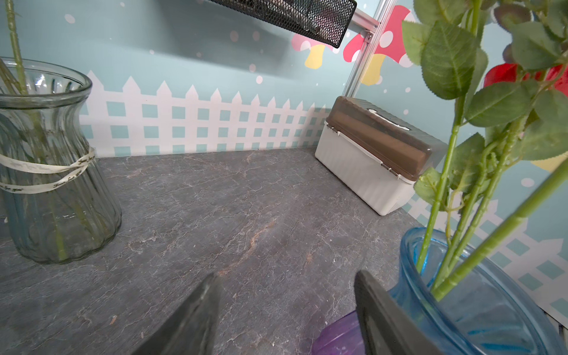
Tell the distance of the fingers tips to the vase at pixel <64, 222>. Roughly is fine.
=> Approximately 30 cm.
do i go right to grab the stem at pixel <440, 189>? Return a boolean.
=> True
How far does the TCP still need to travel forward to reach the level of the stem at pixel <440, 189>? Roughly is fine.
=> Something like 9 cm.
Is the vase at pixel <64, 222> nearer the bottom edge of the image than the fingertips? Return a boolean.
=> False.
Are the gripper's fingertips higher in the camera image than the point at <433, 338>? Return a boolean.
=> True.
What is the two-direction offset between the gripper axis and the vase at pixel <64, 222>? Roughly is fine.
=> It's 26 cm left and 7 cm down in the gripper's frame.
